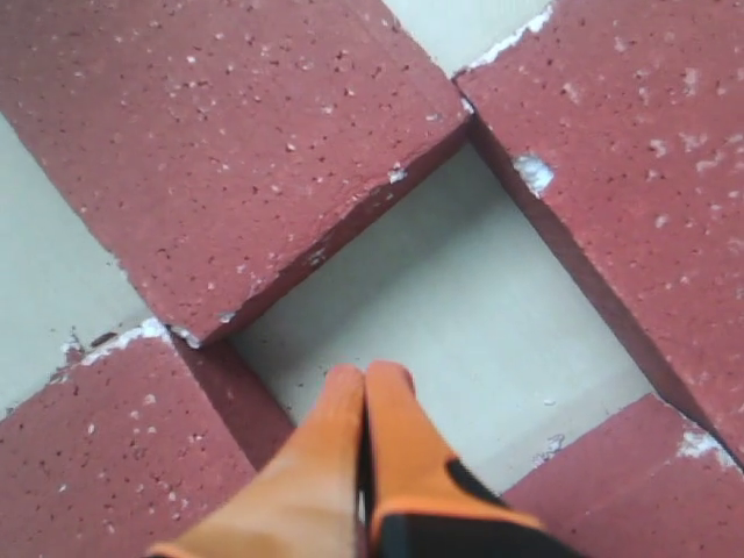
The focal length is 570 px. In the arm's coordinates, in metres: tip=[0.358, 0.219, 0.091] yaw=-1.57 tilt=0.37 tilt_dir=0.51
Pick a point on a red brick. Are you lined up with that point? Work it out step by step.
Red brick: at (120, 453)
Spot straight below the gripper: (414, 328)
Offset right in the picture: about -0.089 m
Offset up in the picture: about -0.036 m
Picture right, in the arm's axes = (cos(yaw), sin(yaw)) = (cos(-1.57), sin(-1.57)) = (0.001, -1.000)
Picture up, in the arm's axes = (-sin(yaw), cos(yaw)) = (1.000, 0.001)
Move = offset right * picture right + offset up * picture up = -0.089 * (0.001, -1.000) + (-0.036) * (1.000, 0.001) = (-0.036, 0.089) m
Goal = tip + move = (0.358, 0.219) + (-0.036, 0.089) = (0.322, 0.308) m
Distance to move = sqrt((-0.036)^2 + 0.089^2) = 0.096 m
Lined up (within 0.02 m)? 0.096 >= 0.02, so no
